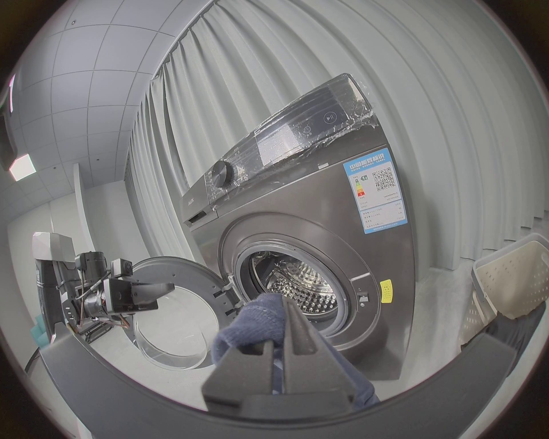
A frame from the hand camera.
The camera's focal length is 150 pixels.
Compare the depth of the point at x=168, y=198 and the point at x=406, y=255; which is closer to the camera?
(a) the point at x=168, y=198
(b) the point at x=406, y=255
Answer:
b
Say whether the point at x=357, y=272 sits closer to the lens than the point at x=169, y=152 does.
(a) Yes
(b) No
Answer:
a
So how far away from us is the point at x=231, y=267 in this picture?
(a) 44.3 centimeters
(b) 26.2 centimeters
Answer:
a
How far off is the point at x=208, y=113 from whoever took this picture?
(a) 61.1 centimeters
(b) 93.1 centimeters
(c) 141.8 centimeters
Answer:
b
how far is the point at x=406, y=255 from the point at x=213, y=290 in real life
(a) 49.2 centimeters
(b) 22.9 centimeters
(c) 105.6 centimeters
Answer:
a
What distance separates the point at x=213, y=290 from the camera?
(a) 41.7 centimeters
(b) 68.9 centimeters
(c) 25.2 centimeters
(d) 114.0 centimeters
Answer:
a
